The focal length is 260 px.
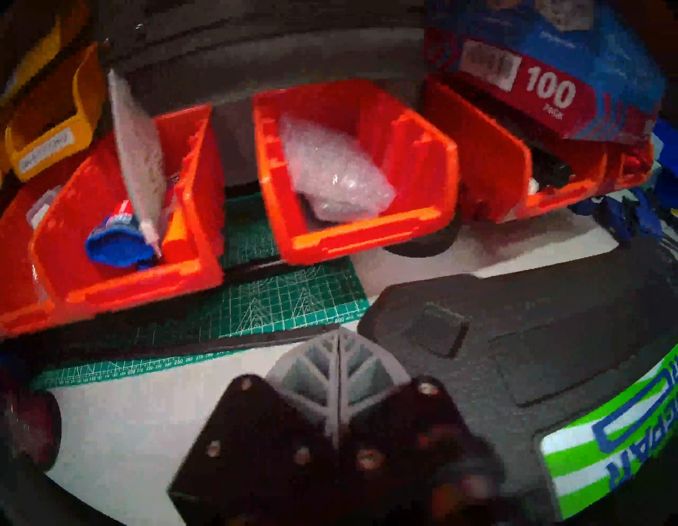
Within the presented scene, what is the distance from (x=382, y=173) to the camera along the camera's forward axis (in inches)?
7.46

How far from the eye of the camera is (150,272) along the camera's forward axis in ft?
0.423

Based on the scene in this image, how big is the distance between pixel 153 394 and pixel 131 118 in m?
0.213

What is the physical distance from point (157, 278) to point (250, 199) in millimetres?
269

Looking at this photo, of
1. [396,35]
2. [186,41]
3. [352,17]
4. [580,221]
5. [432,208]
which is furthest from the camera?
[580,221]

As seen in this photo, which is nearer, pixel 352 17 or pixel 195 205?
pixel 195 205

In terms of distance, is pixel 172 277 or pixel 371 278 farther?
pixel 371 278

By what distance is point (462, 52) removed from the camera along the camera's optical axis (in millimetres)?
177

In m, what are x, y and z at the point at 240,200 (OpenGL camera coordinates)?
(-0.146, 0.095, -0.375)

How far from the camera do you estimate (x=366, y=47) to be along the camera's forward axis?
0.225m

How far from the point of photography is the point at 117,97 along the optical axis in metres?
0.100

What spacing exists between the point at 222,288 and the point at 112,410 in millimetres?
154

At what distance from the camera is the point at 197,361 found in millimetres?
215

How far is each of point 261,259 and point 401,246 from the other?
151 millimetres

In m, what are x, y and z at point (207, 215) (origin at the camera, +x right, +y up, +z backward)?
(-0.073, 0.027, -0.138)

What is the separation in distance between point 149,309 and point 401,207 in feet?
0.891

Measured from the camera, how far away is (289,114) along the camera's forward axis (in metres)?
0.214

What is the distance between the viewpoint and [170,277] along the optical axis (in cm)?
13.0

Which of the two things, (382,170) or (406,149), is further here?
(382,170)

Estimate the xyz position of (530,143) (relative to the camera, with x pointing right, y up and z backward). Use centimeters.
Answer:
(15.4, 9.7, -18.2)

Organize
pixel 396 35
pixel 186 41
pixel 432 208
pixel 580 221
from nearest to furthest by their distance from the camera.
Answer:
pixel 432 208
pixel 186 41
pixel 396 35
pixel 580 221

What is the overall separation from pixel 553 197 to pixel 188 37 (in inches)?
12.79

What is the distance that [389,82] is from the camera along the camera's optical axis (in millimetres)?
246
